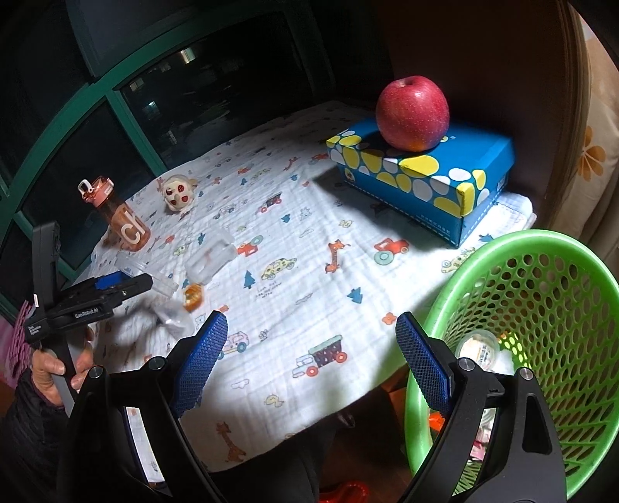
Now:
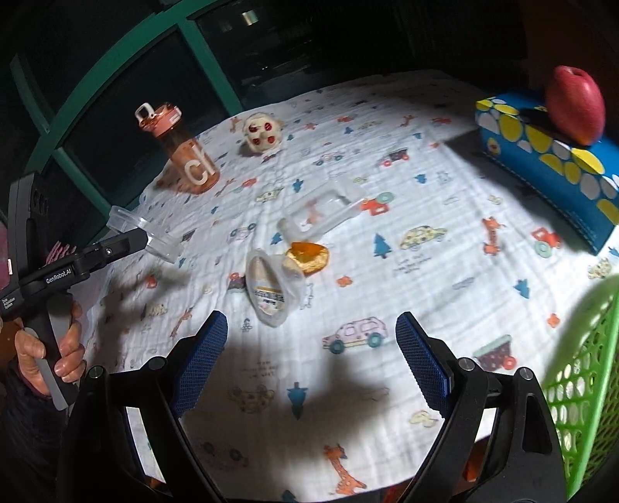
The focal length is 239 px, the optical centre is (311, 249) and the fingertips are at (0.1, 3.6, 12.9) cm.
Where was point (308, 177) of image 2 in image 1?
[208, 230]
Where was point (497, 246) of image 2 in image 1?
[337, 264]
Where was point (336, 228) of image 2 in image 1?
[221, 270]
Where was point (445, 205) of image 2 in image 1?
[300, 238]
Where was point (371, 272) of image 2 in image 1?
[240, 300]
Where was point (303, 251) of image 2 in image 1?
[188, 293]
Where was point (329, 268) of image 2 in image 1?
[214, 301]
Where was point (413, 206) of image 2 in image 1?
[275, 243]
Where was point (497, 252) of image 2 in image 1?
[336, 269]
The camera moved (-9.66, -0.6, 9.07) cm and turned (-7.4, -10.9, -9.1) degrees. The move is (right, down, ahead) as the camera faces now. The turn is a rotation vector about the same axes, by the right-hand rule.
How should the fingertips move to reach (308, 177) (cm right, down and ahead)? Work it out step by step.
Match in image 1: (208, 230)
Lens distortion: too large to triangulate
Depth ≈ 35.5 cm
Right of the camera ≈ -0.5 cm
Down from the camera ≈ -11.1 cm
Offset = (right, down, depth) − fingertips = (-0.5, -11.1, 35.5) − (0.1, 3.6, 12.9) = (-0.6, -14.7, 22.6) cm
Between the fingers? no
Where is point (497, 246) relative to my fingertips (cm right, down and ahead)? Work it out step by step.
Match in image 1: (337, 264)
Lens distortion: too large to triangulate
Depth ≈ 17.8 cm
Right of the camera ≈ 17.8 cm
Down from the camera ≈ -0.3 cm
Offset = (right, down, depth) − fingertips = (17.8, -0.3, 17.8) − (0.1, 3.6, 12.9) = (17.7, -3.9, 4.9) cm
Between the fingers? no
